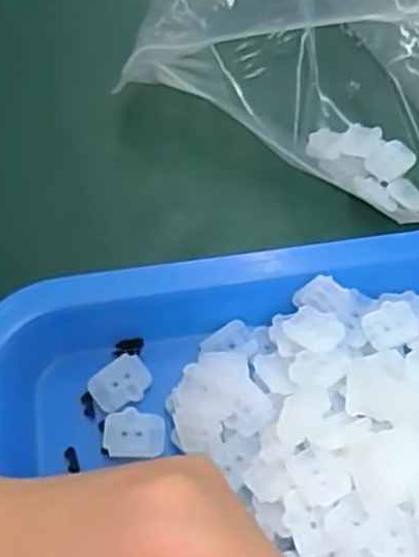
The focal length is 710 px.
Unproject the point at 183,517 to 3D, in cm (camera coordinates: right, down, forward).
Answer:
(-0.5, 5.2, 15.8)

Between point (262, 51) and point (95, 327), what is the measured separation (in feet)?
0.49

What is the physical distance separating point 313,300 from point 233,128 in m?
0.09

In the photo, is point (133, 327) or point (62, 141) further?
point (62, 141)

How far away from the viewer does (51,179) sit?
32.1 cm

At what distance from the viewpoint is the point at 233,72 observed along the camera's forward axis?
332 millimetres

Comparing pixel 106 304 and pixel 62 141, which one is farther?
pixel 62 141

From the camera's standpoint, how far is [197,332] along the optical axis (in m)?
0.28

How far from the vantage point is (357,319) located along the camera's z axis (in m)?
0.27

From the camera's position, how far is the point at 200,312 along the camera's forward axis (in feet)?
0.91

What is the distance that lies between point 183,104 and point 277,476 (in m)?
0.17

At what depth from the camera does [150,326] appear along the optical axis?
0.28 meters

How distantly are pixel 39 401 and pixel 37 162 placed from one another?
0.11m

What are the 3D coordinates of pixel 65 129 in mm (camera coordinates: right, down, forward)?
(-64, -68, 329)

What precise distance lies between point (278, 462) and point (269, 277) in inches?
2.72

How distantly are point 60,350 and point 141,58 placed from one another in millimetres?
131

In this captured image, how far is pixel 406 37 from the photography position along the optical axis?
31.3 centimetres

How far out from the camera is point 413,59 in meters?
0.32

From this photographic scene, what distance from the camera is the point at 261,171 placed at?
0.32 meters

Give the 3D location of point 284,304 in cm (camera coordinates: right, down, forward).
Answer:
(3.0, 1.0, 27.8)
